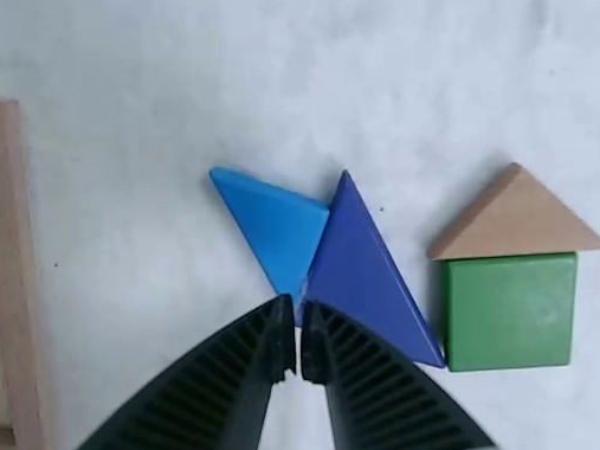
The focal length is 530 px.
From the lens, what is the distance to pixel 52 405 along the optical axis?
0.179m

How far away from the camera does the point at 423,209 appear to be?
0.149 m

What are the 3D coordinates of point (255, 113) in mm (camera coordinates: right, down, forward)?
(-12, -30, 145)

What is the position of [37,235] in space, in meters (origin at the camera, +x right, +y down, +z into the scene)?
(-0.077, 0.003, 0.161)

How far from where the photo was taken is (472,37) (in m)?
0.135

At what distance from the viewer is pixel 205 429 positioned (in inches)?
3.47

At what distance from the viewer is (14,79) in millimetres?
148

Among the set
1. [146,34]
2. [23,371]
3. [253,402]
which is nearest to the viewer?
[253,402]

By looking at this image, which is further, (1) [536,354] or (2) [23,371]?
(2) [23,371]

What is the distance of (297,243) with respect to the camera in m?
0.145

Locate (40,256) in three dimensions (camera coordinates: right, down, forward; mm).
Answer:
(-77, 9, 163)

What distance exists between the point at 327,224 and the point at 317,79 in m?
0.038

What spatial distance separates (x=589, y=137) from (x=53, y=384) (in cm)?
17.7

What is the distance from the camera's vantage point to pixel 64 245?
0.530 ft

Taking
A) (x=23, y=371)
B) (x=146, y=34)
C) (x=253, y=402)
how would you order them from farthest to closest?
(x=23, y=371) → (x=146, y=34) → (x=253, y=402)

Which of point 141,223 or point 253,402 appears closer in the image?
point 253,402

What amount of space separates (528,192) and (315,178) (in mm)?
57

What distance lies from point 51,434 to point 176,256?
0.080m

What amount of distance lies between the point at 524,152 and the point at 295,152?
6.2cm

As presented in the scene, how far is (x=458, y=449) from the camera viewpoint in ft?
0.269

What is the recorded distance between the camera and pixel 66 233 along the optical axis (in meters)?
0.160

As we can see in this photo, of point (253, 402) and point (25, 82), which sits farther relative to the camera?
point (25, 82)
